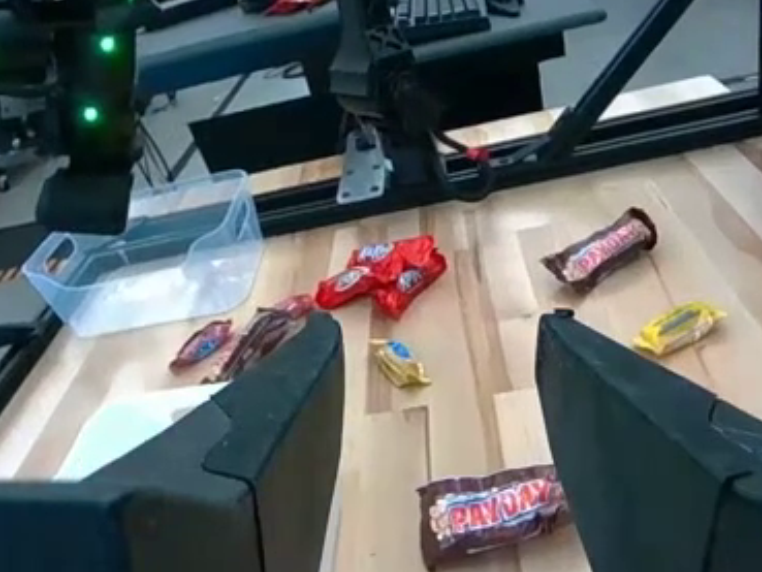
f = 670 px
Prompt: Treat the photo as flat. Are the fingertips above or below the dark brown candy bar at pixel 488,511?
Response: In the photo, the fingertips are above the dark brown candy bar at pixel 488,511.

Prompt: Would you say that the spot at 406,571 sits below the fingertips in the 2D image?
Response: Yes.

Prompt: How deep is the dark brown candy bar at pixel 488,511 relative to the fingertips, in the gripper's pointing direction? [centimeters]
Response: The dark brown candy bar at pixel 488,511 is 16.9 cm ahead.

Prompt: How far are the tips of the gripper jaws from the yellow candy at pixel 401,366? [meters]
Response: 0.367 m in a straight line.

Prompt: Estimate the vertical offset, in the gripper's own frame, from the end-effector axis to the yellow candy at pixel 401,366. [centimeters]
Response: The gripper's vertical error to the yellow candy at pixel 401,366, expressed in its own frame, is 19.7 cm down.

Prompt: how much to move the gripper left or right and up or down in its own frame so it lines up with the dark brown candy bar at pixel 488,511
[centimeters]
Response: To center the dark brown candy bar at pixel 488,511 on the tool axis, the gripper moves 4.3 cm right and 19.4 cm down.

